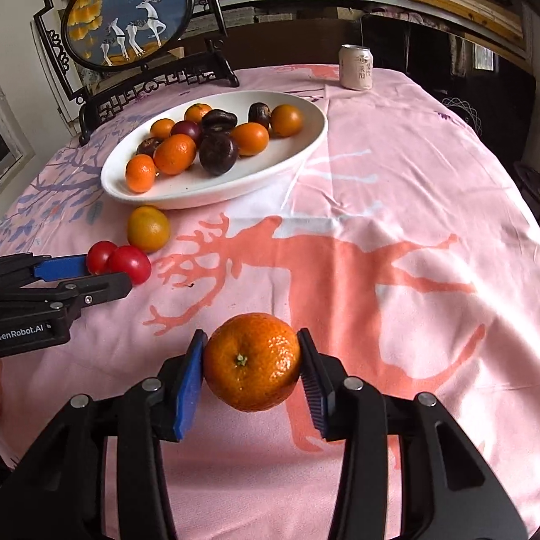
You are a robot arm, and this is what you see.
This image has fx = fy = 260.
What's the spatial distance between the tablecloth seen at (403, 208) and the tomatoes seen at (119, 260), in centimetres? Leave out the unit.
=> 22.0
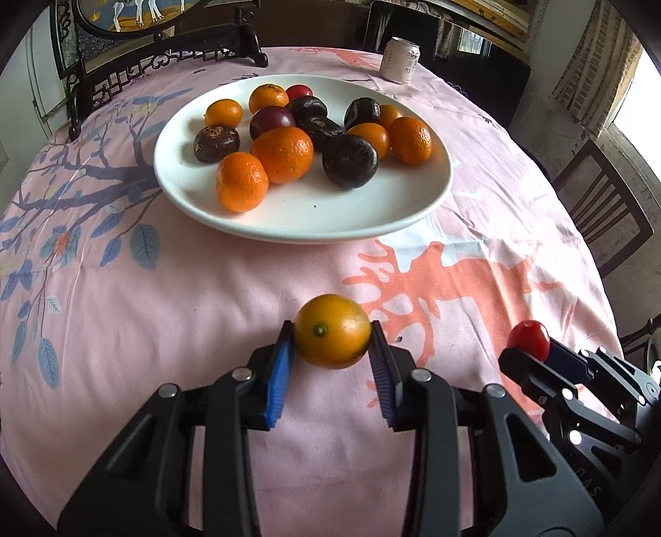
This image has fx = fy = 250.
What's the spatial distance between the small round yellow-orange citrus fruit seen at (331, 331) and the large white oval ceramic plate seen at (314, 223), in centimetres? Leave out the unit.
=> 8.5
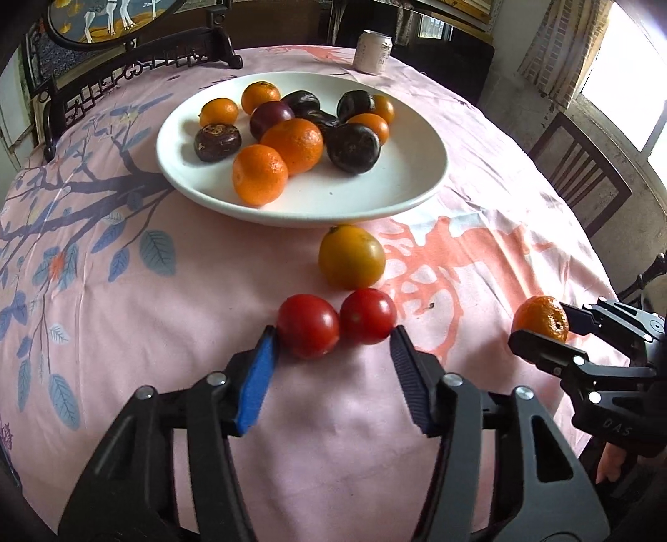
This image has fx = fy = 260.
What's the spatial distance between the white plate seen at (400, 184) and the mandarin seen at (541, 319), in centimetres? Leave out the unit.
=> 14.6
